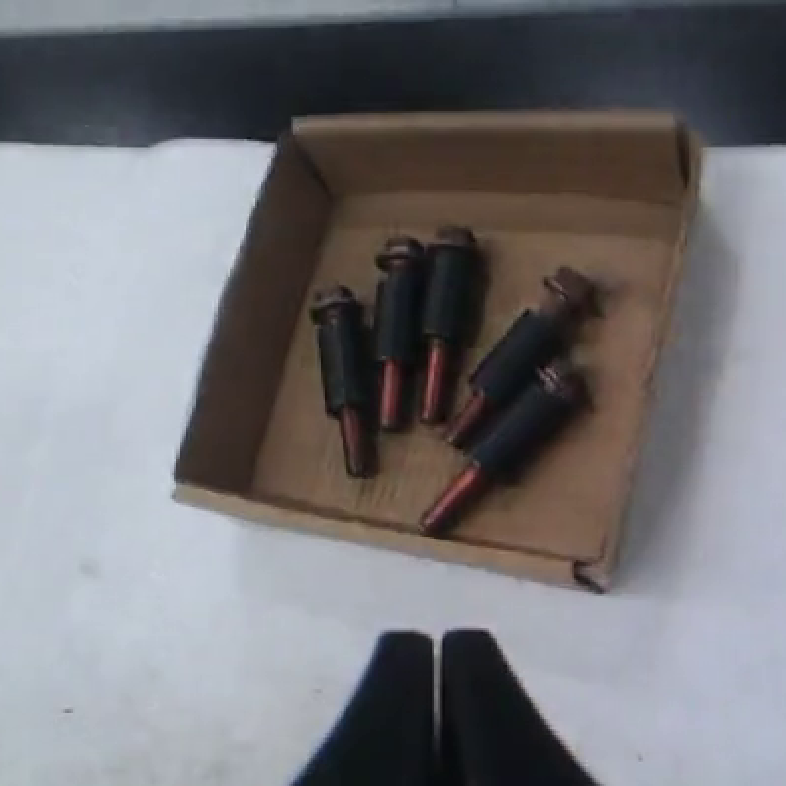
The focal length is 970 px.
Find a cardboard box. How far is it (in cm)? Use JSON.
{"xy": [589, 193], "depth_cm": 35.5}
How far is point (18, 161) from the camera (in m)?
0.490
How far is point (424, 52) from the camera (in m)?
0.417
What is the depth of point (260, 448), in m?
0.382
